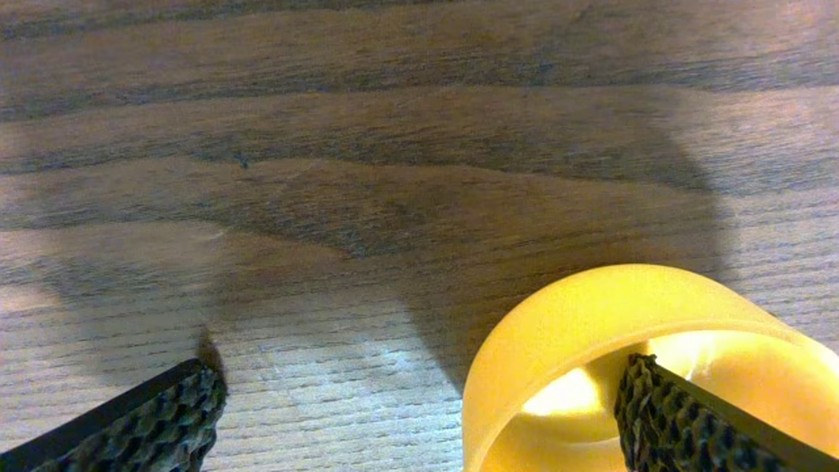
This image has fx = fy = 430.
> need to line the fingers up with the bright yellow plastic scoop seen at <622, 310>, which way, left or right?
right
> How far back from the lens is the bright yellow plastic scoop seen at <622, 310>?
7.7 cm
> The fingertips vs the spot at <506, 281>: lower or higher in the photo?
lower
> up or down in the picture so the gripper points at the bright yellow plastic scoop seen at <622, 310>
up
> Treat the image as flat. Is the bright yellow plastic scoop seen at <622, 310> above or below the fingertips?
above
